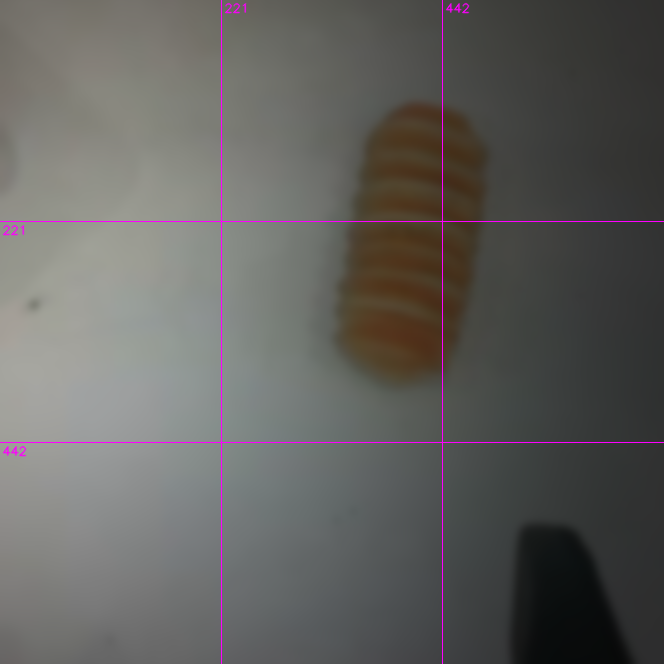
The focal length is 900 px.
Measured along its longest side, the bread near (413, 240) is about 14 cm.
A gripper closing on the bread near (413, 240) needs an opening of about 6 cm.
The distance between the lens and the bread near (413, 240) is 42 cm.
